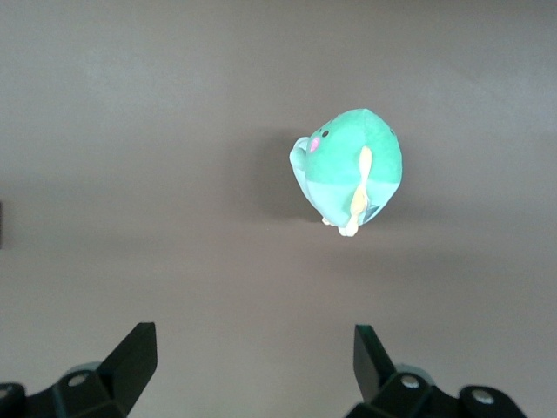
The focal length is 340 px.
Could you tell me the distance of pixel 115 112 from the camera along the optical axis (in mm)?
489

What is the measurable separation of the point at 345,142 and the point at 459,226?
0.992 feet

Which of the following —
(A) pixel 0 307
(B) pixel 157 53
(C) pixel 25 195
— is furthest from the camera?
(A) pixel 0 307

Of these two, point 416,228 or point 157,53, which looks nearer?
point 157,53

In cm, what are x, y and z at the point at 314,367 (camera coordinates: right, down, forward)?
(5.9, 27.1, 58.1)

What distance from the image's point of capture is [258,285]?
1.798 feet

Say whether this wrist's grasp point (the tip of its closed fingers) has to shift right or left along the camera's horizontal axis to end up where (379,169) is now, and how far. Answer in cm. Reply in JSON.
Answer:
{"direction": "right", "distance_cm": 10.7}

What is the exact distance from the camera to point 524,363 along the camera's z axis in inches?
22.54

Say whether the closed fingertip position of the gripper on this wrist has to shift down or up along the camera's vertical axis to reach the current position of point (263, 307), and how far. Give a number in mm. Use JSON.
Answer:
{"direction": "down", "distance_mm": 101}

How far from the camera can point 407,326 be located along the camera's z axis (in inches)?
22.11

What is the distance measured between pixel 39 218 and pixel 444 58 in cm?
65.3

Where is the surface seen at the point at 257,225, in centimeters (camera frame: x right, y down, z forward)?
(-3.7, 2.4, 52.6)

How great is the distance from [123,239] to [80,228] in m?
0.069

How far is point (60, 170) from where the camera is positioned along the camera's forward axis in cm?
50.9

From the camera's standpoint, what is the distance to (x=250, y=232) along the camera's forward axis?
1.733 feet

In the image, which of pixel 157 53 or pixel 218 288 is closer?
pixel 157 53

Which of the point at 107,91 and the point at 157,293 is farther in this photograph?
the point at 157,293

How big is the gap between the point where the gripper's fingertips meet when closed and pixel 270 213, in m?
0.362

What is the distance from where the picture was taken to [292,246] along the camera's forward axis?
1.749ft

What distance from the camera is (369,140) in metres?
0.326

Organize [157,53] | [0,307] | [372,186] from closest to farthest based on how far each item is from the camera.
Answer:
1. [372,186]
2. [157,53]
3. [0,307]

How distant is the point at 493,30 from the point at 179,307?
2.055 feet

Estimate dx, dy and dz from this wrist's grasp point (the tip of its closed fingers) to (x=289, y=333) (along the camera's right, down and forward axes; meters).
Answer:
(0.025, 0.147, 0.403)

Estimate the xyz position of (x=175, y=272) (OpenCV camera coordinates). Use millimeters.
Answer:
(-171, 100, 545)

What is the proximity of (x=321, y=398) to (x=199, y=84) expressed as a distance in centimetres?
56.0

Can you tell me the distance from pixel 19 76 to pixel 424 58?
0.577m

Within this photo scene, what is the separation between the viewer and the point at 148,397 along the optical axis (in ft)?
1.965
